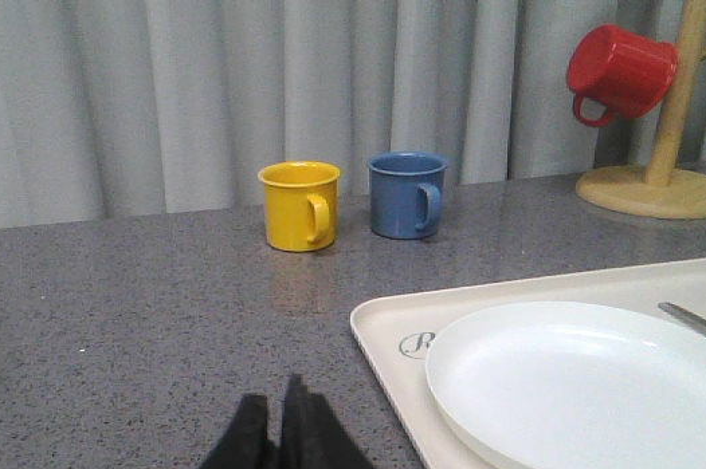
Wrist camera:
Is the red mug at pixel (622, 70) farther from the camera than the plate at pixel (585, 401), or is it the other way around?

the red mug

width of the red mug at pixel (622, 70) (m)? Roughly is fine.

0.09 metres

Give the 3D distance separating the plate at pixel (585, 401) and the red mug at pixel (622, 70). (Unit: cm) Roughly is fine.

38 centimetres

